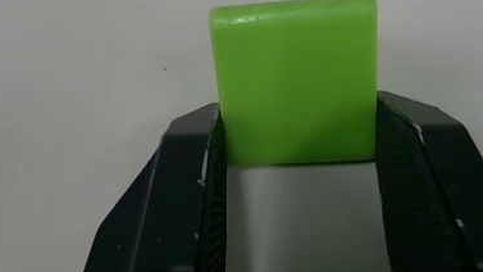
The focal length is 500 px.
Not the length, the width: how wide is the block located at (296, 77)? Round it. 1 in, roughly.
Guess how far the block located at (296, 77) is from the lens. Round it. The depth is 3 in.
